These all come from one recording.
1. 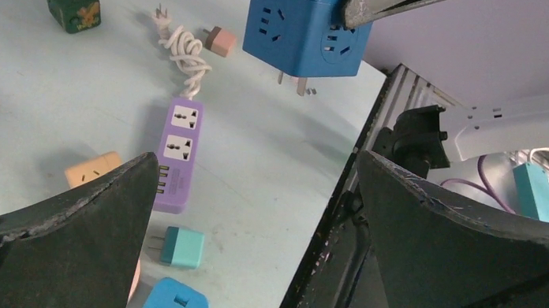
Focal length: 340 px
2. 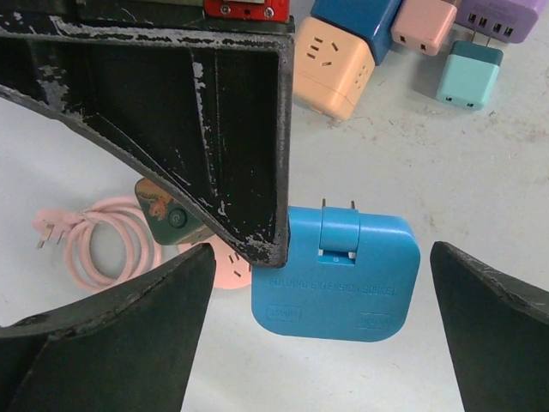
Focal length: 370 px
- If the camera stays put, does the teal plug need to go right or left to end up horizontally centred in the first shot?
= right
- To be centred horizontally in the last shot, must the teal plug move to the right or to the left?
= left
